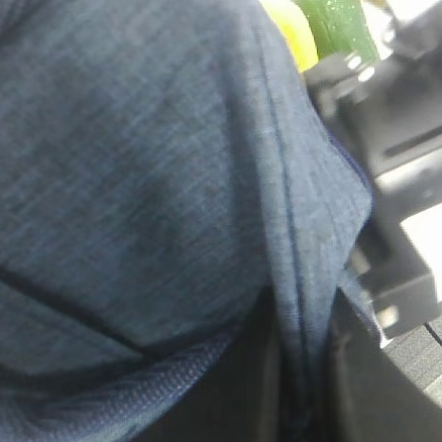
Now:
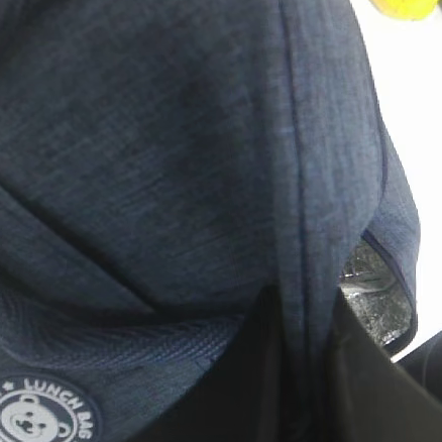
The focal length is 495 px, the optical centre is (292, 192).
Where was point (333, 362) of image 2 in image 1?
on the gripper
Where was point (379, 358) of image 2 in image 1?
on the gripper
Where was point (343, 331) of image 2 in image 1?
on the gripper
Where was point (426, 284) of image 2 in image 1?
hidden
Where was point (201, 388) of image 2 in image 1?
on the gripper
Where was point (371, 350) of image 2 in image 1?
on the gripper
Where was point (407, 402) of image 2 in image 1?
on the gripper
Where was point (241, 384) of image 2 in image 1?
on the gripper
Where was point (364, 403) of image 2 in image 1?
on the gripper
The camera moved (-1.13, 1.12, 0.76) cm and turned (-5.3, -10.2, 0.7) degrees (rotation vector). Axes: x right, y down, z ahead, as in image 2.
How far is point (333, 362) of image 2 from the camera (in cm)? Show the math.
Same point in image 1: it moves with the camera, so can't triangulate
Depth ≈ 8.8 cm
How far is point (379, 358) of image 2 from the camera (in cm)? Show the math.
Same point in image 1: it moves with the camera, so can't triangulate
Depth ≈ 8.7 cm
